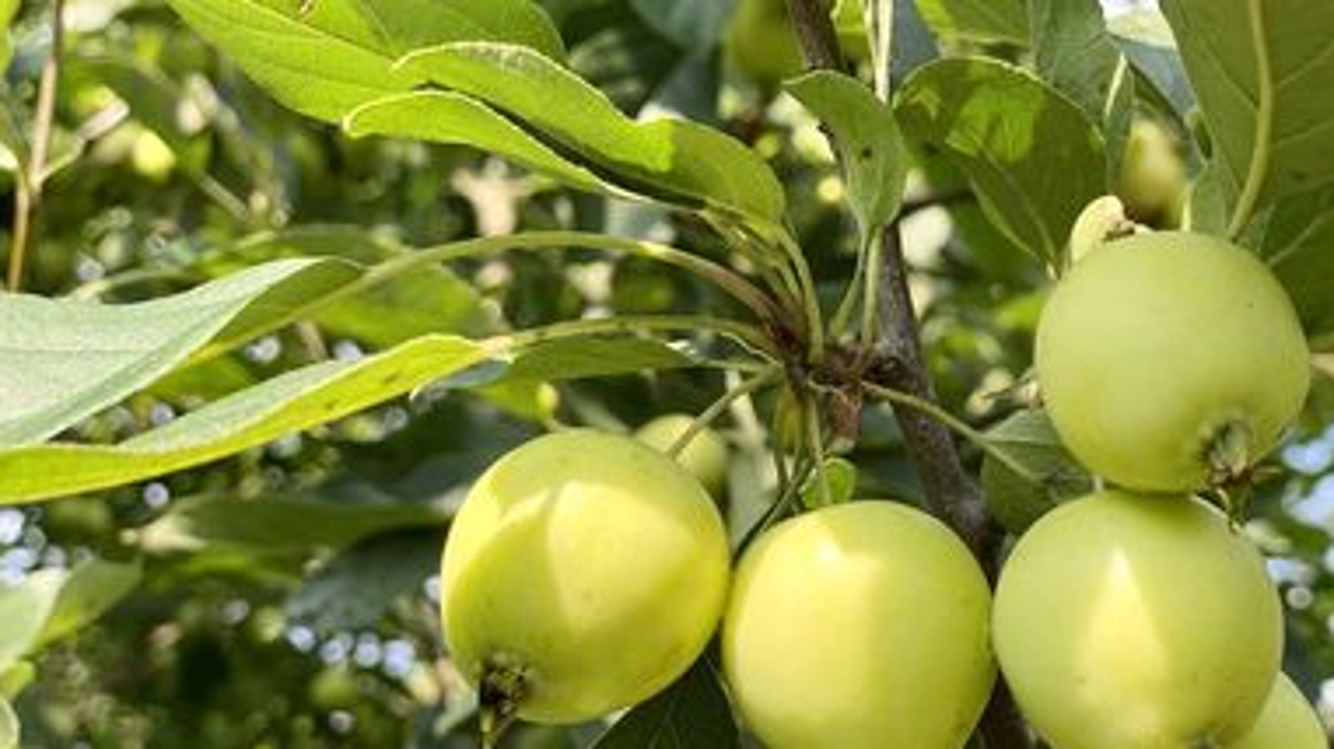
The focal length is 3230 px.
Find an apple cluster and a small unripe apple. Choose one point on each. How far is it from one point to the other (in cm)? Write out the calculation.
Apple cluster: pixel (926, 610), depth: about 38.1 cm
Small unripe apple: pixel (859, 649), depth: about 37.8 cm
Offset across the image: about 0.9 cm
Depth offset = 38.1 - 37.8 = 0.3 cm
Straight-line distance = sqrt(offset across the image^2 + depth offset^2) = sqrt(0.9^2 + 0.3^2) = 0.9 cm
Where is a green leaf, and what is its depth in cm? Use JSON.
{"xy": [607, 127], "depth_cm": 39.6}
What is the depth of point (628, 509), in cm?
38.5
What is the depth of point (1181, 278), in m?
0.365
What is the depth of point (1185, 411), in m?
0.361
